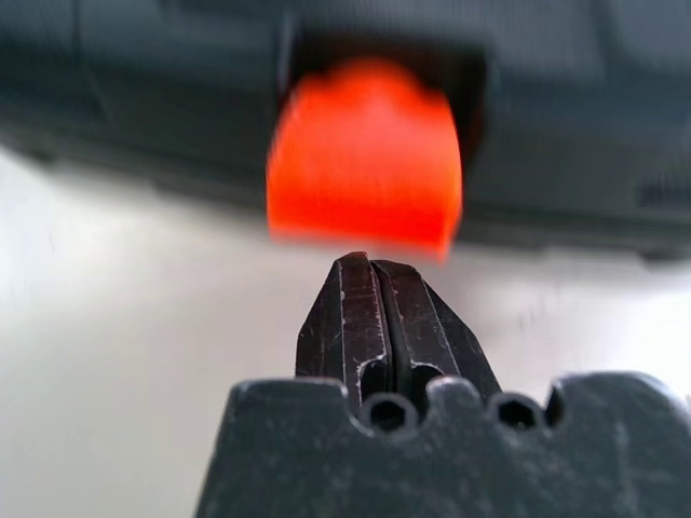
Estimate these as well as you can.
The scene depth at the latch at (364, 150) is 66 millimeters.
Between the spot at (23, 137) and the spot at (197, 69), the one that lies farther from the camera is the spot at (23, 137).
Measured from the camera, the farther of the spot at (572, 337) and the spot at (450, 337) is the spot at (572, 337).
The spot at (435, 212) lies at roughly 65 millimeters from the camera.
